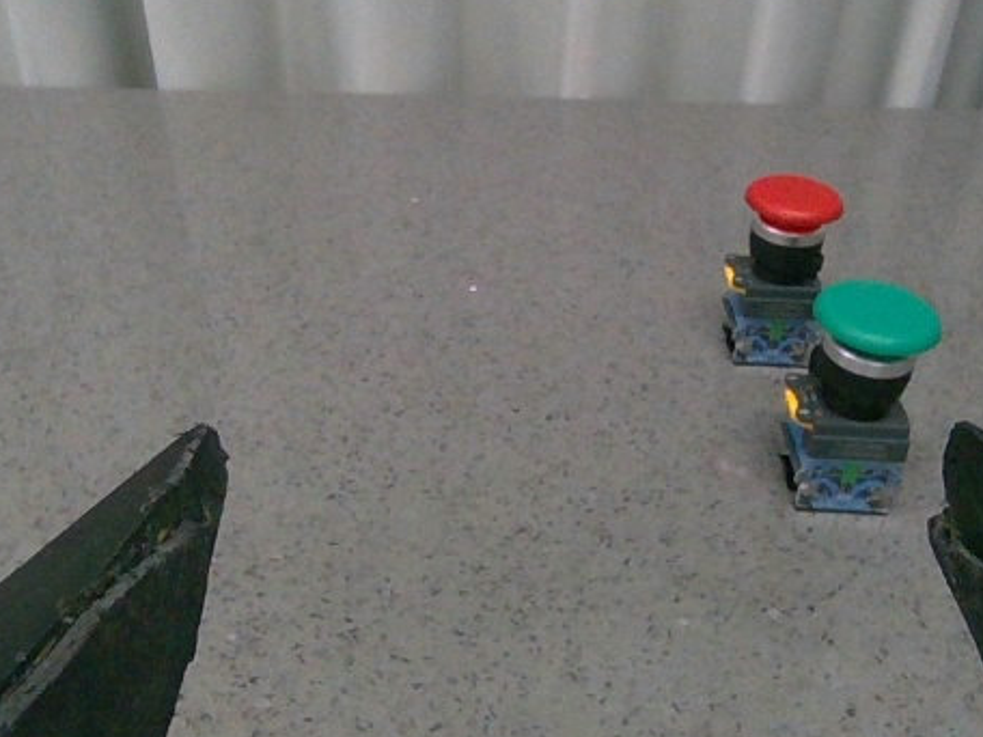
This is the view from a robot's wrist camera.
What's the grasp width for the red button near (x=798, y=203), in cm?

~3.5 cm

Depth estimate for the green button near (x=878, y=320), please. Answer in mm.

~264 mm

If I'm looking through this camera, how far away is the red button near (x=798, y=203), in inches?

~13.2 in

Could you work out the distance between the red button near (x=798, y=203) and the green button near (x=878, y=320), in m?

~0.082 m

